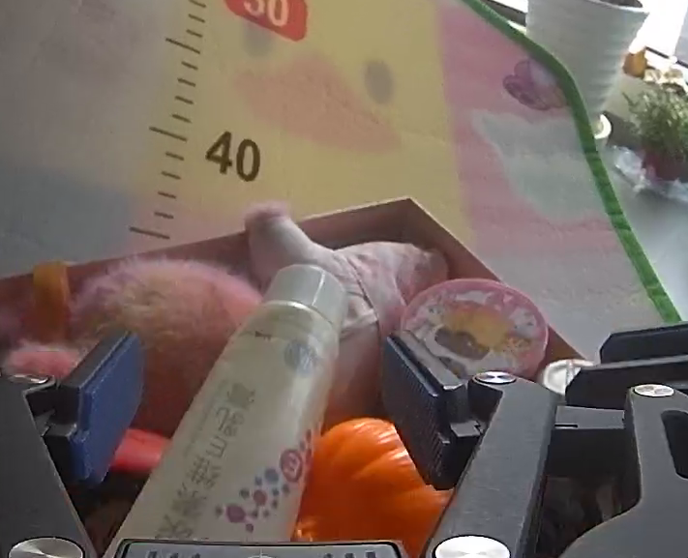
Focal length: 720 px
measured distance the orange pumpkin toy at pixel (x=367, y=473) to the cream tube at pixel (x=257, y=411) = 4 centimetres
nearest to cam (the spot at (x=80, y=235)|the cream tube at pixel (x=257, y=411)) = the cream tube at pixel (x=257, y=411)
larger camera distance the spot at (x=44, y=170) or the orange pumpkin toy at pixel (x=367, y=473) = the spot at (x=44, y=170)
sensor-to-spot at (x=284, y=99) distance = 39 centimetres
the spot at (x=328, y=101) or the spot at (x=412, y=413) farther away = the spot at (x=328, y=101)
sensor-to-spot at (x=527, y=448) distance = 9 centimetres
